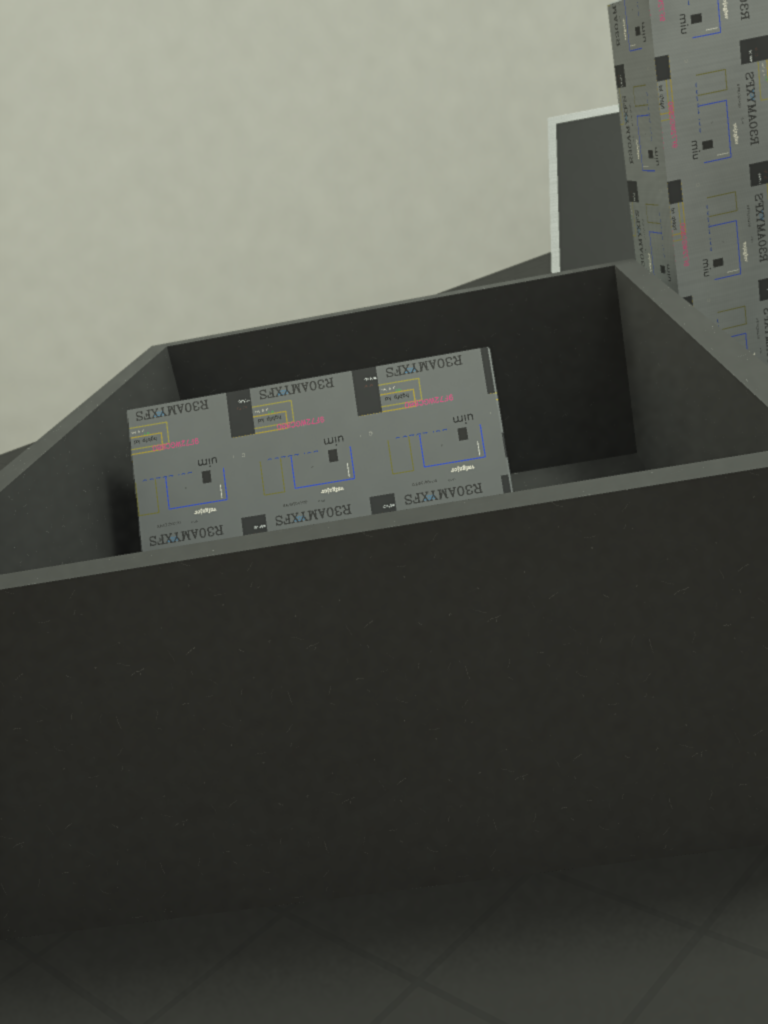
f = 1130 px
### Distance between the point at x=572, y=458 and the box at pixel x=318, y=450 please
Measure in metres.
0.233 m

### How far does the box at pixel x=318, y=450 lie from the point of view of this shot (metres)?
0.526 m

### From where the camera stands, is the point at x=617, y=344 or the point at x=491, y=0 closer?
the point at x=617, y=344

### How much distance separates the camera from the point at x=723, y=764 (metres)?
0.334 m

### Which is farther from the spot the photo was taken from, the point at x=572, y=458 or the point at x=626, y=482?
the point at x=572, y=458

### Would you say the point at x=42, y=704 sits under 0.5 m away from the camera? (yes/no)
yes

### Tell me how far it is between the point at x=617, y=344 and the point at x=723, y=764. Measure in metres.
0.391 m

